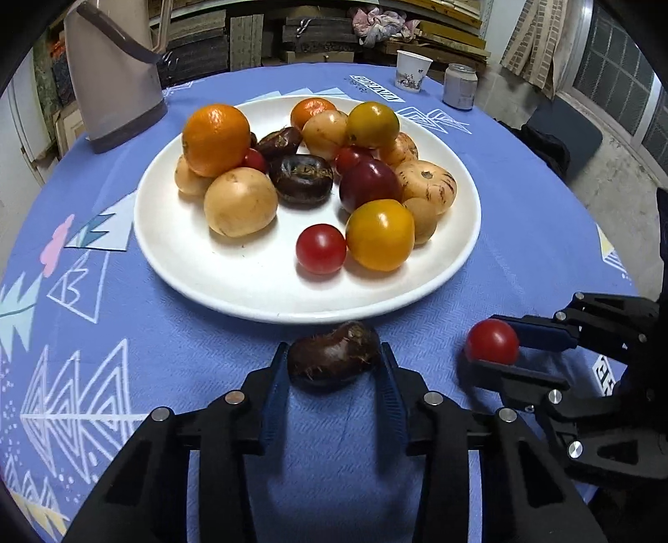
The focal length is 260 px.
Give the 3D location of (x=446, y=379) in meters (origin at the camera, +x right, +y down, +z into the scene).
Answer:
(0.061, 0.053, 0.125)

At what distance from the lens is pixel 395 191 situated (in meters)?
0.15

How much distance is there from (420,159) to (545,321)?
174 millimetres

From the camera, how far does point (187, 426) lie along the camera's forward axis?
64 mm

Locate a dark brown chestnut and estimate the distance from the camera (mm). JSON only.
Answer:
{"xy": [334, 361], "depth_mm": 91}

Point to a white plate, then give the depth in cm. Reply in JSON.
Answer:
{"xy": [234, 288], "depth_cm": 12.4}

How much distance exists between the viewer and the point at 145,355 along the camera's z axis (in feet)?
0.38

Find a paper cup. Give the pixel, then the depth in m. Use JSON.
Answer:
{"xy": [411, 69], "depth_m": 0.344}

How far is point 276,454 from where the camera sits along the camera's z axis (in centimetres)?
10.0

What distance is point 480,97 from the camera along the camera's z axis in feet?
3.83

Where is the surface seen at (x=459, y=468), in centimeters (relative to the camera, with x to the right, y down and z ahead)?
(3.1, 4.6, 4.7)

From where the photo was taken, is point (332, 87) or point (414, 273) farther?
point (332, 87)

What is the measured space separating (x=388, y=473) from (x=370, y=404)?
1.51 inches

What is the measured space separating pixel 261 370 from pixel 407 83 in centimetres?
54.0

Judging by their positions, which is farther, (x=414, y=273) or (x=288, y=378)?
(x=414, y=273)

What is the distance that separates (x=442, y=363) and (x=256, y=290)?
109 millimetres

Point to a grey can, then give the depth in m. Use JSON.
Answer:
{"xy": [459, 85], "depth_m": 0.326}

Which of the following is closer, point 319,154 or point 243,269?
point 243,269

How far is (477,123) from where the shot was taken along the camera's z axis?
0.34 meters

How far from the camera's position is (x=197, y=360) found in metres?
0.12

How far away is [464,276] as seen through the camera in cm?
16.3

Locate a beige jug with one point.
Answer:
(112,83)
